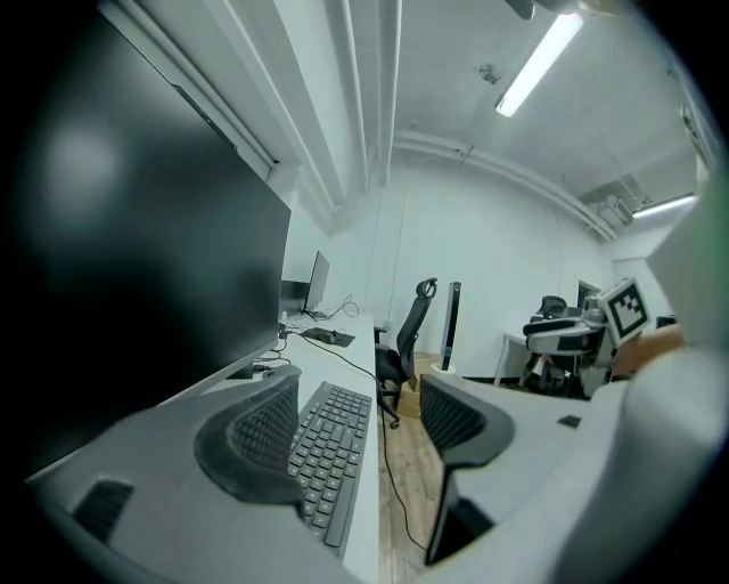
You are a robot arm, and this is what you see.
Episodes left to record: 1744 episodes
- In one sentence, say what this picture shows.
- A wide-angle view from a gripper shows an office with a white desk, computer equipment and a black chair.
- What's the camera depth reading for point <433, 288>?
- around 1366 millimeters
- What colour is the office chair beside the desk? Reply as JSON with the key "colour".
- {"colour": "black"}
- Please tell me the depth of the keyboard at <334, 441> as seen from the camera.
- around 235 millimeters
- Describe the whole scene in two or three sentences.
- A two-fingered gripper is held over a white desk, with a large dark monitor on the left and a keyboard below it. Further back are another screen, a tall-backed chair and a white wall, with pipes and strip lights overhead. On the right is some equipment bearing a square black-and-white marker.
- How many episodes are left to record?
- 1744 episodes
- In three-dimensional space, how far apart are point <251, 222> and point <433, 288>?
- around 1356 millimeters
